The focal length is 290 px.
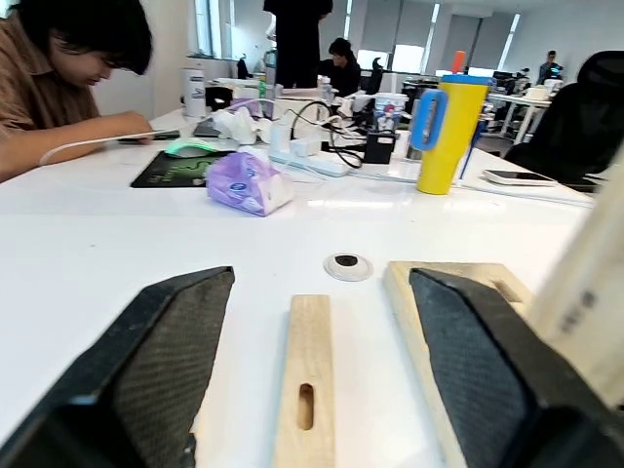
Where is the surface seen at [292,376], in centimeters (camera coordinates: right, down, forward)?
(-1.7, 8.3, 20.0)

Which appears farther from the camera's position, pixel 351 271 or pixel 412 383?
pixel 351 271

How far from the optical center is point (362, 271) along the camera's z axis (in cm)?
34.3

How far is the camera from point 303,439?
0.168m

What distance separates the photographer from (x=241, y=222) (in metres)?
0.429

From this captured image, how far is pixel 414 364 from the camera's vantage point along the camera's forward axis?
0.234 metres

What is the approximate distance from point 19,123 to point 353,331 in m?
0.769

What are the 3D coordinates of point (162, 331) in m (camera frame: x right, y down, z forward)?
(-0.032, 0.016, 0.061)

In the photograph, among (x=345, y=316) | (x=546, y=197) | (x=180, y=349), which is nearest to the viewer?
(x=180, y=349)

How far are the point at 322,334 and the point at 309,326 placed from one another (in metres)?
0.014

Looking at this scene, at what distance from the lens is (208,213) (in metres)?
0.451

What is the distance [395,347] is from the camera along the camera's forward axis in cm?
25.0

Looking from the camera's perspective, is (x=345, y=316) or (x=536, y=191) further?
(x=536, y=191)

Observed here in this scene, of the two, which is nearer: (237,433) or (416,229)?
(237,433)

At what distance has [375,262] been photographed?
1.193 feet

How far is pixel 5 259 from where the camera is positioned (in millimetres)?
314

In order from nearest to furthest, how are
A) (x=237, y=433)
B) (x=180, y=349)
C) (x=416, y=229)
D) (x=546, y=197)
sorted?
(x=180, y=349)
(x=237, y=433)
(x=416, y=229)
(x=546, y=197)

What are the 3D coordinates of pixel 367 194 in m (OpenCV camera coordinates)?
(0.096, -0.117, 0.572)

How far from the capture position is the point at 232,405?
0.652 ft

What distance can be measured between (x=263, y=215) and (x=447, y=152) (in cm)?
36.7

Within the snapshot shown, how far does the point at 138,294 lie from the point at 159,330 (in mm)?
14

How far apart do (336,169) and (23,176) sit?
0.585m

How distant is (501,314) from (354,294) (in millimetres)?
247
